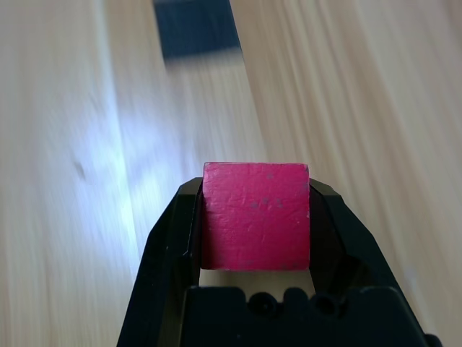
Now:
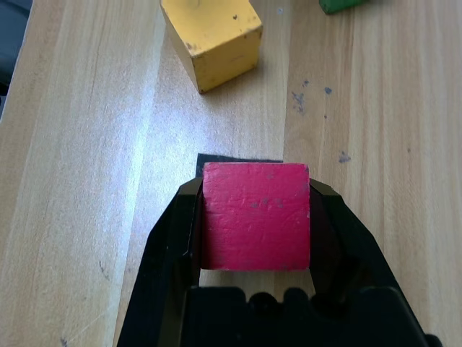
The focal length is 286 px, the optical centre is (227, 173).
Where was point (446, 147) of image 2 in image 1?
out of view
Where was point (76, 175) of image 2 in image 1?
[44, 33]
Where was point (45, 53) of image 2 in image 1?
out of view
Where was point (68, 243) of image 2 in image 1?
[56, 87]
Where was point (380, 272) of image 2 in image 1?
on the gripper
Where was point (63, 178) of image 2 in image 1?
[33, 39]
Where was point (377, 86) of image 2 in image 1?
out of view
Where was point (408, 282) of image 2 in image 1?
[347, 35]
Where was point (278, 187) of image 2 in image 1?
moved
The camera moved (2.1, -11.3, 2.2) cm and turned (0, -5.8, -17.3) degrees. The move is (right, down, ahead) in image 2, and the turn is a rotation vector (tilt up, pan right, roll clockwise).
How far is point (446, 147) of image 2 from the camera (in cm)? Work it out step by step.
Same point in image 1: out of view, so can't triangulate
Depth by eye ~ 16.0 cm
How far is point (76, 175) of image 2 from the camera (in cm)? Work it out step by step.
Same point in image 1: (44, 33)
Lens distortion: small
Without the rotation = (44, 33) rotated by (0, 5.8, 17.3) degrees = (128, -2)
Shift in y = -2 - 175 = -177 px
Pixels from centre = -2 - 173 = -175 px
Depth = (focal length * move down - pixels from centre * move ahead) / shift = (286 * (-11.3) - (-175) * 2.2) / (-177) = (-3231.8 - (-385)) / (-177) = -2846.8 / (-177) = 16.1 cm
